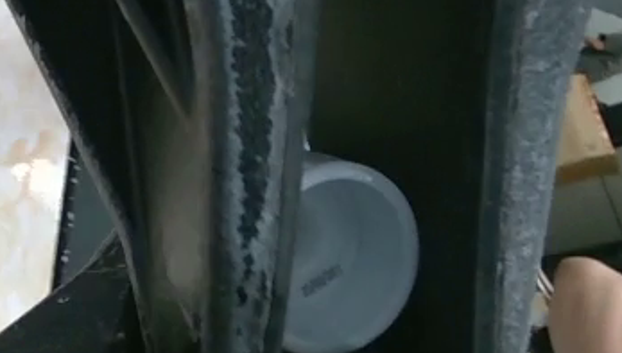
Taking depth into account, what's the distance between the surface at (144, 110) and the surface at (429, 264)?
approx. 3.5 cm
how far away is the surface at (230, 271) from the camera in this shot
approx. 6.9 cm
Measure how far the surface at (445, 122) and the surface at (527, 27) are from each other.
approx. 1.2 cm
